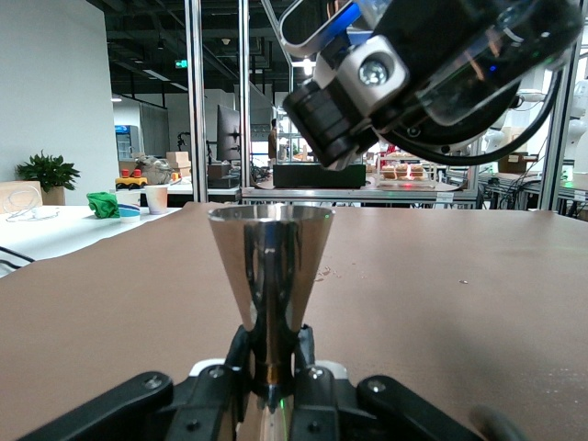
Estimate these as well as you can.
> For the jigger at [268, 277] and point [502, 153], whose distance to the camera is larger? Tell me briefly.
Comparing the jigger at [268, 277] with point [502, 153], the object at greater depth is point [502, 153].
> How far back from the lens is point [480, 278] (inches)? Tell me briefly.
Point [480, 278] appears at a camera distance of 20.8 in.
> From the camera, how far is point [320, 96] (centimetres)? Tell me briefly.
From the viewpoint of this photo, point [320, 96] is 19.6 cm away.
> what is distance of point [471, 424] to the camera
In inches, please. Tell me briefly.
Relative to the camera, point [471, 424] sits at a depth of 9.6 in.
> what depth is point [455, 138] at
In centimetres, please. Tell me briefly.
From the viewpoint of this photo, point [455, 138] is 21.9 cm away.
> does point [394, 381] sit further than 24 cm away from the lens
no
